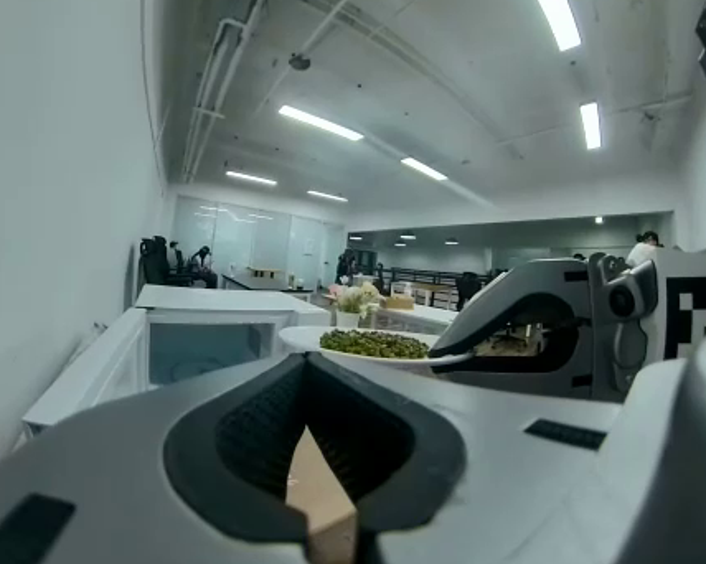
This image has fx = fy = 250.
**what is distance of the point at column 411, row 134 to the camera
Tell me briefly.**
3.99 m, roughly.

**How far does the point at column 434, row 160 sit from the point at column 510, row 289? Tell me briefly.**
approx 5.64 m

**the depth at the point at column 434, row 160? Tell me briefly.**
Somewhere near 4.91 m.

